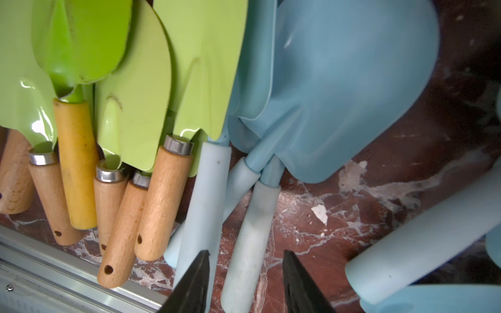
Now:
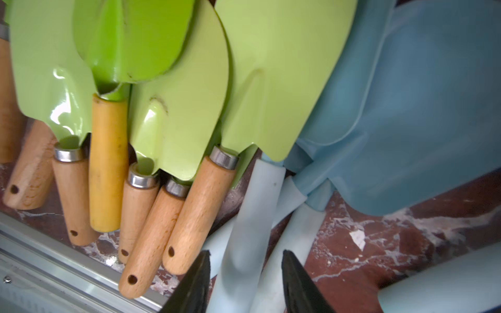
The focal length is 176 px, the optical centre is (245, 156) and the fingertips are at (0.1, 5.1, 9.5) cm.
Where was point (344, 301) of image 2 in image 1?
[317, 278]
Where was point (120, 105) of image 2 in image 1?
[79, 106]
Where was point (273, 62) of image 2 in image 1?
[207, 50]
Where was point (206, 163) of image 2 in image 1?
[161, 152]
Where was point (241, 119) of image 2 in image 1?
[186, 107]
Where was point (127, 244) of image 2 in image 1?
[105, 239]
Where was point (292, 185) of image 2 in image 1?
[244, 164]
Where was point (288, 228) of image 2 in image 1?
[250, 208]
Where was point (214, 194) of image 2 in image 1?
[170, 179]
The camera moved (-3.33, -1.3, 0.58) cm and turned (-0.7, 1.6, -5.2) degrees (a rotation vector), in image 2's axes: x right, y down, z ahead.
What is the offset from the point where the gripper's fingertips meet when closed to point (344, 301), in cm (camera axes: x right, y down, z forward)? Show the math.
In image 1: (317, 278)
Lens distortion: small
Corrected for the turn = (317, 278) rotated by (0.7, -1.6, 5.2) degrees = (300, 279)
Shift in x = 300 - 344 = -44 px
Pixels from centre = 300 - 245 = 55 px
Depth = (focal length · move right - pixels from centre · move ahead) / shift = (176 · (-3.33) - 55 · 0.58) / (-44) = (-586.08 - 31.9) / (-44) = -617.98 / (-44) = 14.0 cm
Right of the camera ≈ 7.9 cm
Down from the camera ≈ 10.8 cm
Offset = (right, down, depth) - fingertips = (7.9, 10.8, 14.0) - (0.1, 5.1, 9.5) = (7.8, 5.7, 4.5) cm
Between the fingers? no
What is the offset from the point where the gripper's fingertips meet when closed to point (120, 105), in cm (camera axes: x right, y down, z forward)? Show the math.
In image 1: (79, 106)
Lens distortion: small
Corrected for the turn = (79, 106) rotated by (0.7, -1.6, 5.2) degrees = (74, 87)
Shift in x = 74 - 120 = -46 px
Pixels from centre = 74 - 245 = -171 px
Depth = (focal length · move right - pixels from centre · move ahead) / shift = (176 · (-3.33) - (-171) · 0.58) / (-46) = (-586.08 - (-99.18)) / (-46) = -486.9 / (-46) = 10.6 cm
Right of the camera ≈ -7.6 cm
Down from the camera ≈ -2.9 cm
Offset = (right, down, depth) - fingertips = (-7.6, -2.9, 10.6) - (0.1, 5.1, 9.5) = (-7.7, -8.0, 1.1) cm
Between the fingers? no
